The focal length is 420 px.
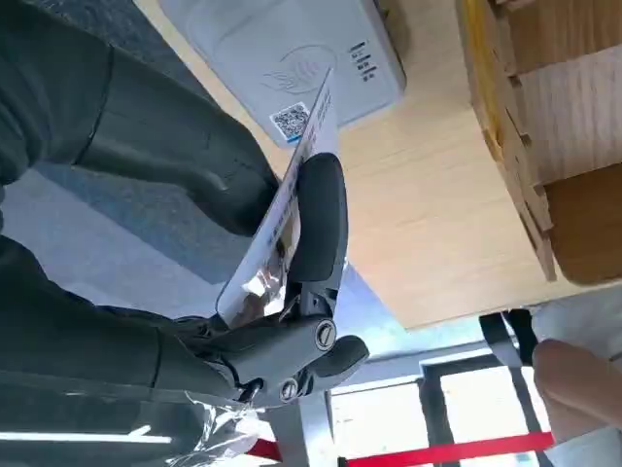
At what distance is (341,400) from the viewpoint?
3.568m

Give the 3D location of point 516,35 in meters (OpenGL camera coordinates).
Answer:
(0.090, 0.087, -0.187)

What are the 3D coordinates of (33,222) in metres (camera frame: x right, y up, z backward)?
(-1.068, 0.043, -1.567)

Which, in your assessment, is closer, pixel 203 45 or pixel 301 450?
pixel 203 45

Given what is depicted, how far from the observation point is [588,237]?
0.696 feet

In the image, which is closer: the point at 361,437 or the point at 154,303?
the point at 154,303

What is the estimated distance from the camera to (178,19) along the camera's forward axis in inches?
7.56

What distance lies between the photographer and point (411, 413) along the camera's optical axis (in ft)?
10.904

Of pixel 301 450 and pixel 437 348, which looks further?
pixel 437 348

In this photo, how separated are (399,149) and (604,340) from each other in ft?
2.382

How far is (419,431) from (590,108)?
3494mm

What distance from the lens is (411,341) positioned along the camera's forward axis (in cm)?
307.7

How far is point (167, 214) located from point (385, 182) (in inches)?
54.42

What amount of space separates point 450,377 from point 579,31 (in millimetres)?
3495

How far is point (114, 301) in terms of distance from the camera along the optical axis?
2156 mm

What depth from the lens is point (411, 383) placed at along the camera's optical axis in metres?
3.419

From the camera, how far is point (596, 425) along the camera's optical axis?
732mm
